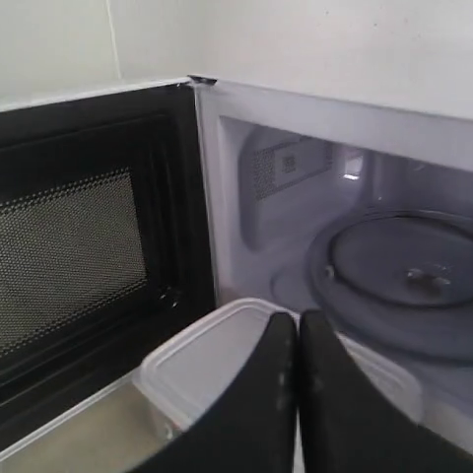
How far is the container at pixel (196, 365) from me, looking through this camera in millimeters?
359 millimeters.
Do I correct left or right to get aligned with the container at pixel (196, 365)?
Left.
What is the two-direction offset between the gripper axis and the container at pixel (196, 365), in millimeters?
Left: 72 millimeters, down: 157 millimeters.
